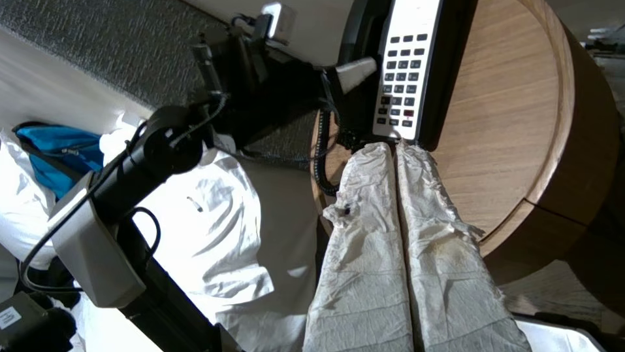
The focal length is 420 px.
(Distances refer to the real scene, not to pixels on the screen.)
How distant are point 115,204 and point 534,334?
65.3 cm

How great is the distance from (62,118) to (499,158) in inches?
41.36

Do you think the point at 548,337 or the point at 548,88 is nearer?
the point at 548,88

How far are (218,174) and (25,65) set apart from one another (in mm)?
406

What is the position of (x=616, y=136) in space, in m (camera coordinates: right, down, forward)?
(0.354, -0.046, 0.451)

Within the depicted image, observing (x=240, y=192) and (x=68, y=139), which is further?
(x=68, y=139)

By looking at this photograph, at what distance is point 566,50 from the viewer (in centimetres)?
38.1

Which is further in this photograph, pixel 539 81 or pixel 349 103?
pixel 349 103

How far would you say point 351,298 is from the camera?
0.073 metres

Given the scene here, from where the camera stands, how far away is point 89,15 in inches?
29.91

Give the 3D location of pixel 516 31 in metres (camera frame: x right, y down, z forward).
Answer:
(0.219, -0.155, 0.428)

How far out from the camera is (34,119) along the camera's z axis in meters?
1.103

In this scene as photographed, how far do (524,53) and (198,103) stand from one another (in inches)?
13.58

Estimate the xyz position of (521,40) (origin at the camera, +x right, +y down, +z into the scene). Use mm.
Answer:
(221, -142, 422)

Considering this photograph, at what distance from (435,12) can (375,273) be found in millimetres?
461

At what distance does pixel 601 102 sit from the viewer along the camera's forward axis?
1.361 ft

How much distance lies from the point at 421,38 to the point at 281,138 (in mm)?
524

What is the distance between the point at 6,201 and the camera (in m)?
1.105

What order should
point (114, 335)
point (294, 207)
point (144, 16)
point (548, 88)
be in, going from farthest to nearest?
point (114, 335)
point (294, 207)
point (144, 16)
point (548, 88)

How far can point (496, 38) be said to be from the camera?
44.8cm

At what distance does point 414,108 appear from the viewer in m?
0.484

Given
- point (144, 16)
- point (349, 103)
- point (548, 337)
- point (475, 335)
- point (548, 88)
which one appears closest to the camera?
point (475, 335)

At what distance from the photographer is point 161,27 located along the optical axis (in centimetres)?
82.6
